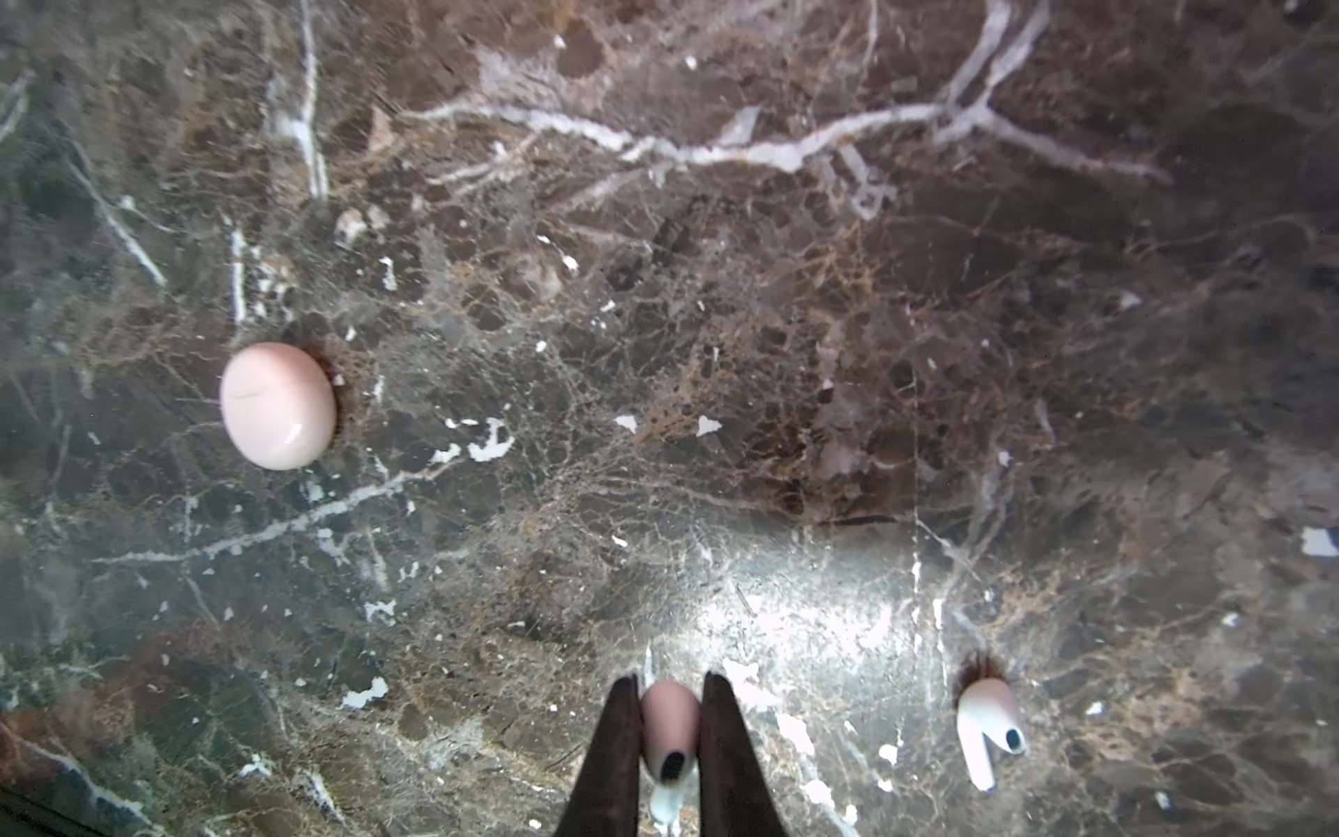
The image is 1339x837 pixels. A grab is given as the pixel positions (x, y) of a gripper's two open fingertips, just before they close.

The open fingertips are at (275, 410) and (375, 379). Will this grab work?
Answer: No

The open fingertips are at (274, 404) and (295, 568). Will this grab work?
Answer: No

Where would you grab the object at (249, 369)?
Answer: [[284, 318], [310, 492]]

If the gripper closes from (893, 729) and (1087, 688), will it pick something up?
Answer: No

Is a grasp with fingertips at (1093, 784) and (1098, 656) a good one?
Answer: No

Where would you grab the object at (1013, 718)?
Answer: [[886, 690], [1093, 732]]

